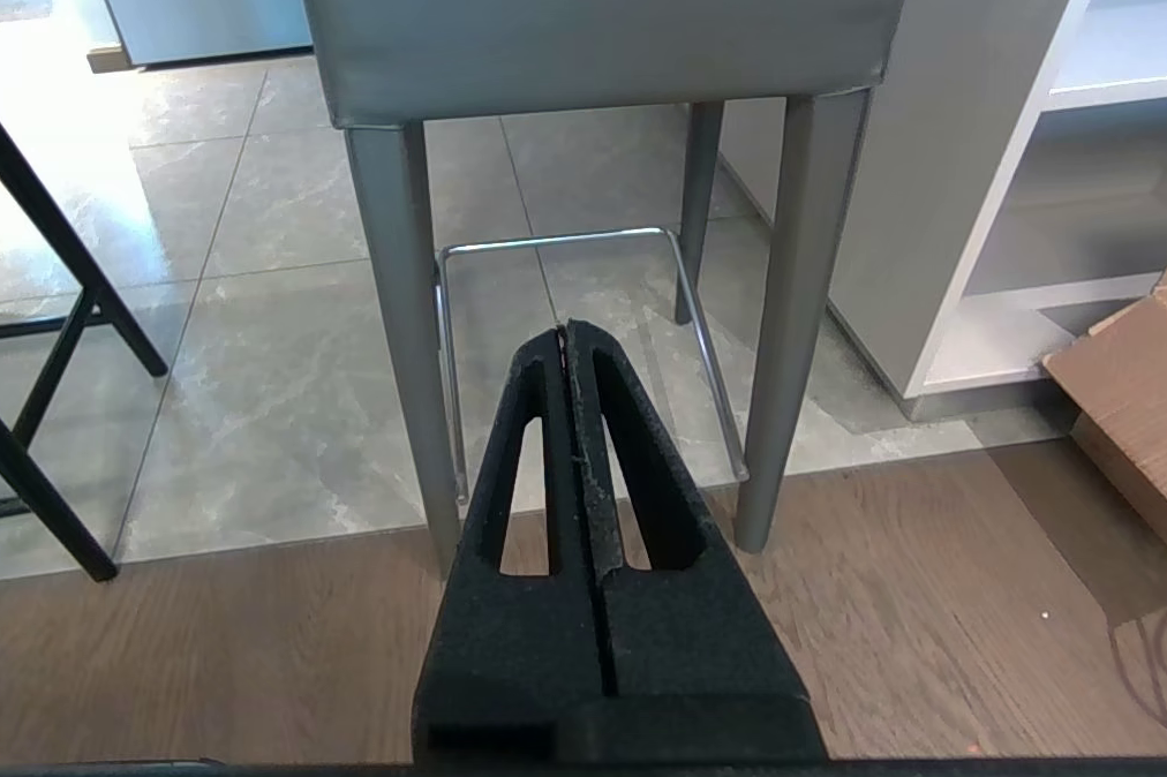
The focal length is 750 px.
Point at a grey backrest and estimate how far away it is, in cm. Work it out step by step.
Position in the image: (458, 37)
Edges: (315, 43), (889, 43)
Apparent size = 889 − 315 = 574 px
Actual size ≈ 37.1 cm
Distance = focal length × actual size ÷ apparent size = 750 × 37.1 ÷ 574 = 48.5 cm
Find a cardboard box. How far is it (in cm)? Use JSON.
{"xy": [1144, 371], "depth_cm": 74.8}
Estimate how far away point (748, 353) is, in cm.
107.2
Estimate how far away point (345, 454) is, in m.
0.982
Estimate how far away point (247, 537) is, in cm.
89.2
